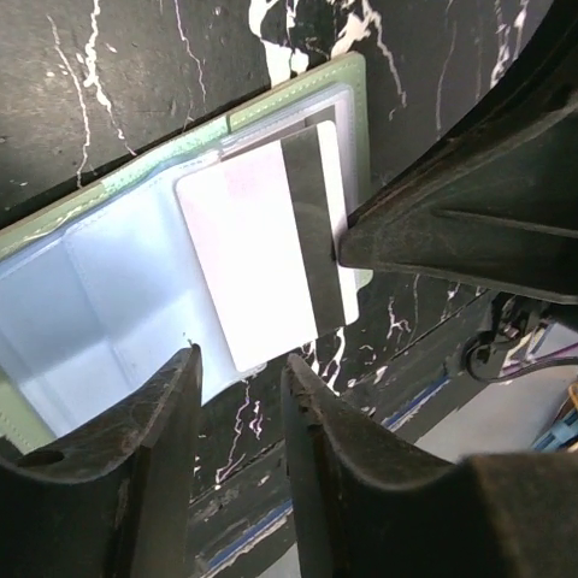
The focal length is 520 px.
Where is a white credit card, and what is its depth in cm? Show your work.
Pixel: (264, 210)
Endpoints: (204, 274), (346, 224)
Apparent span = √((346 − 204)² + (274 − 224)²) = 151 px
Real span ≈ 5.3 cm
Distance = focal length × real span / apparent span = 520 × 5.3 / 151 = 18.3 cm
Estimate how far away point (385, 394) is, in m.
0.337
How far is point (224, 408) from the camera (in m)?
0.232
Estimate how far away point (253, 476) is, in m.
0.281
